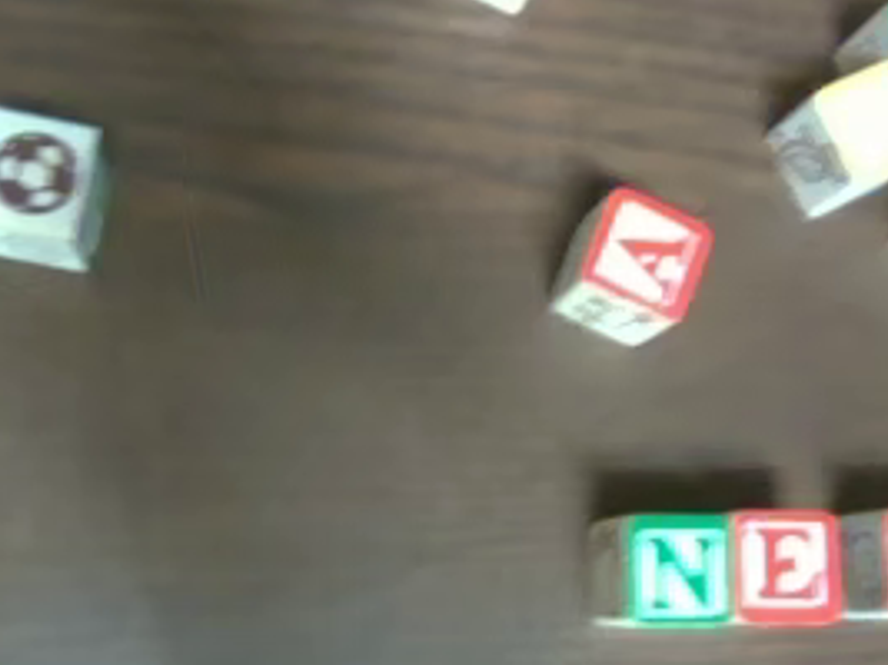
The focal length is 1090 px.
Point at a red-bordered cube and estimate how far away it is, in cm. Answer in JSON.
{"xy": [783, 543], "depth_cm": 28.8}
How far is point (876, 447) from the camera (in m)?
0.329
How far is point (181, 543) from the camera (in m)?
0.291
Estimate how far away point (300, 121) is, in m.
0.310
